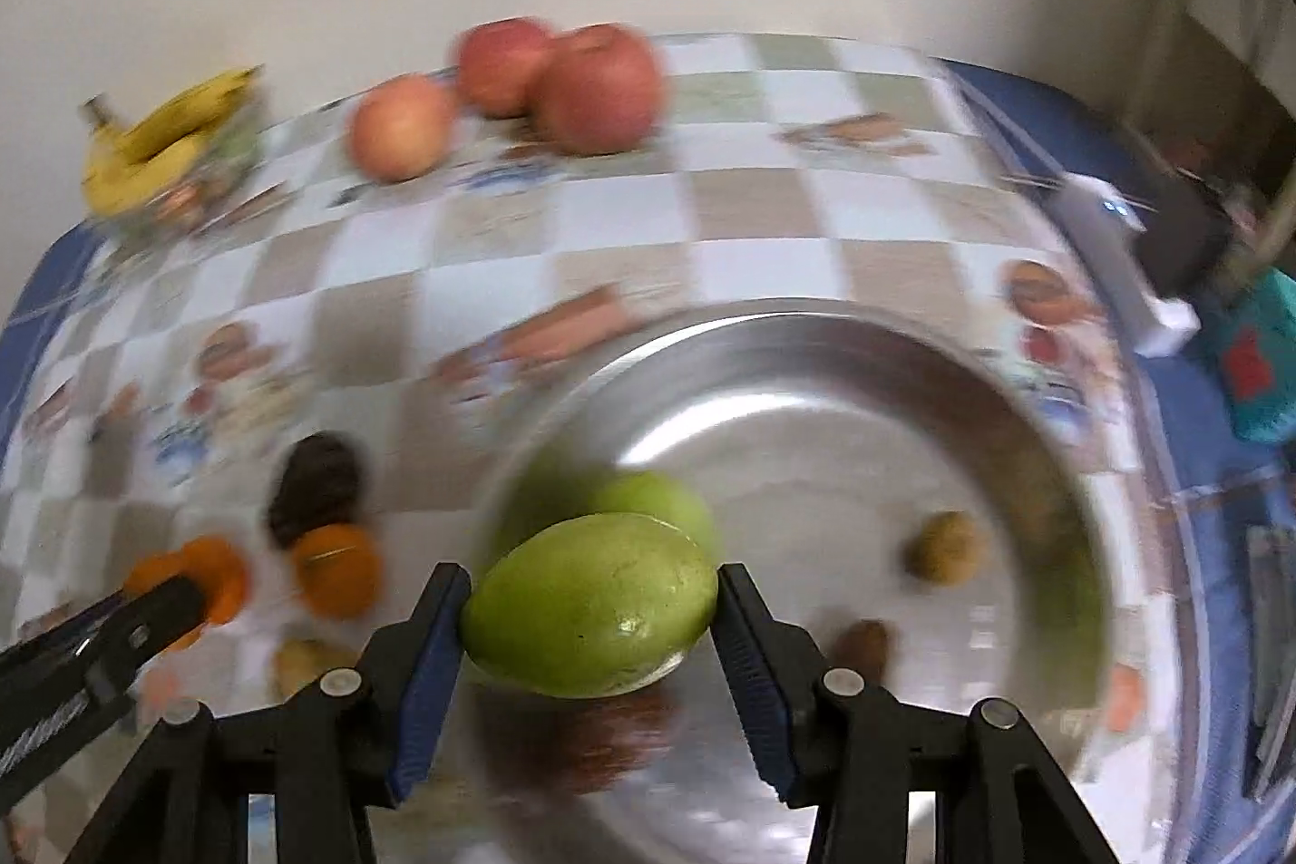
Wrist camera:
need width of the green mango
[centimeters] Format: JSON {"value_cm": 5.1}
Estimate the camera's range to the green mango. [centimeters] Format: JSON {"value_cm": 9.8}
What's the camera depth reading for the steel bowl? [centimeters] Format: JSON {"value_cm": 19.6}
